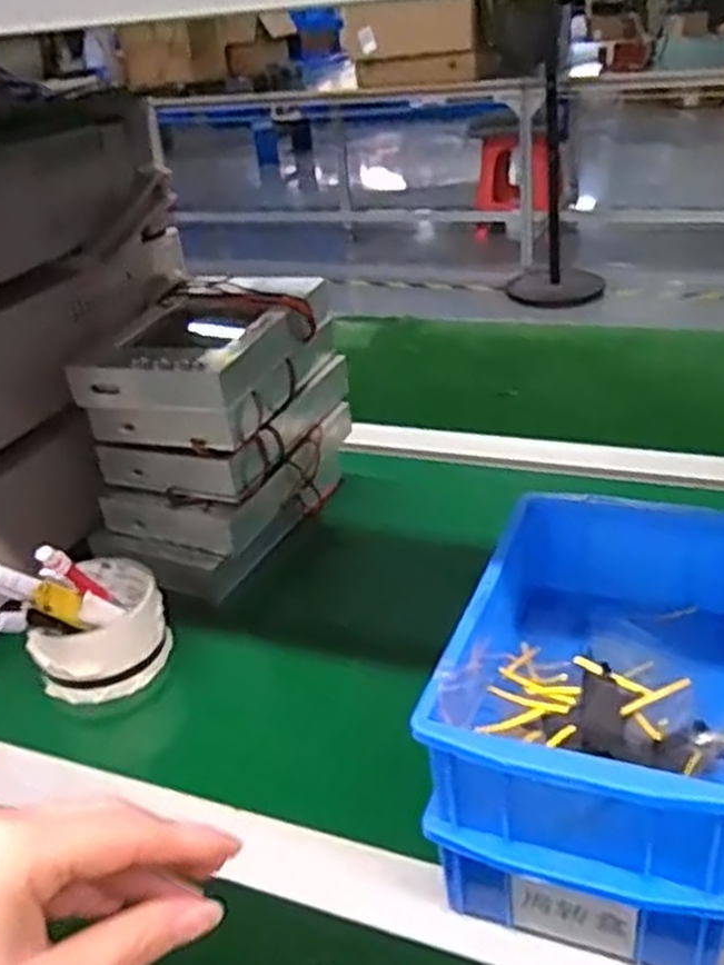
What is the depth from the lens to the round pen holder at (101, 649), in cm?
58.5
